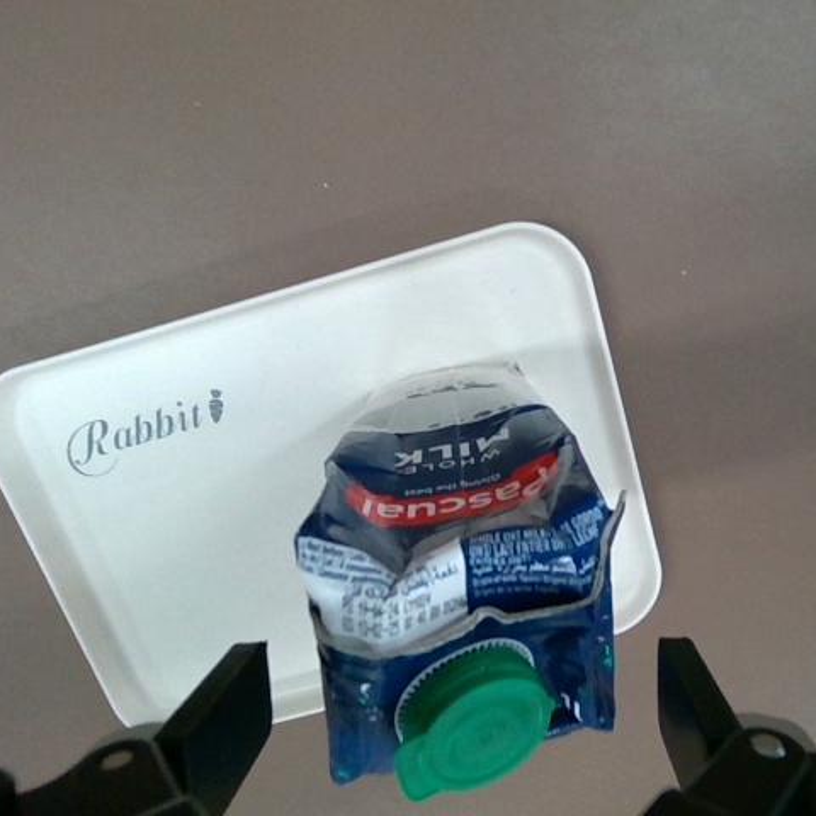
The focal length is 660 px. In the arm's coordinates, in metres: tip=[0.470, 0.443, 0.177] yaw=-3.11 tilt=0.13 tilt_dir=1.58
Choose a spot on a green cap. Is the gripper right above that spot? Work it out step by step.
Green cap: pixel (478, 713)
Going straight down, the gripper lands at: (464, 650)
Error right in the picture ≈ 0.005 m
Error up in the picture ≈ 0.011 m (measured in the arm's xy plane; from this camera angle, the point appears below the landing spot)
Picture right, in the arm's axes = (cos(yaw), sin(yaw)) = (cos(-3.11), sin(-3.11)) = (-1.000, -0.032)
Picture up, in the arm's axes = (-sin(yaw), cos(yaw)) = (0.032, -1.000)
Move = error right × picture right + error up × picture up = 0.005 × (-1.000, -0.032) + 0.011 × (0.032, -1.000) = (-0.005, -0.011) m
Goal = tip + move = (0.470, 0.443) + (-0.005, -0.011) = (0.465, 0.432) m
Distance to move = √((-0.005)² + (-0.011)²) = 0.012 m
Lined up (within 0.02 m)? 0.012 < 0.02, so yes
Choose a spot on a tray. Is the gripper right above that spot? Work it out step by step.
Tray: pixel (157, 454)
Going straight down, the gripper lands at: (464, 650)
Error right in the picture ≈ -0.160 m
Error up in the picture ≈ 0.001 m
Picture right, in the arm's axes = (cos(yaw), sin(yaw)) = (cos(-3.11), sin(-3.11)) = (-1.000, -0.032)
Picture up, in the arm's axes = (-sin(yaw), cos(yaw)) = (0.032, -1.000)
Move = error right × picture right + error up × picture up = -0.160 × (-1.000, -0.032) + 0.001 × (0.032, -1.000) = (0.160, 0.004) m
Goal = tip + move = (0.470, 0.443) + (0.160, 0.004) = (0.630, 0.447) m
Distance to move = √(0.160² + 0.004²) = 0.160 m
Lined up (within 0.02 m)? 0.160 ≥ 0.02, so no
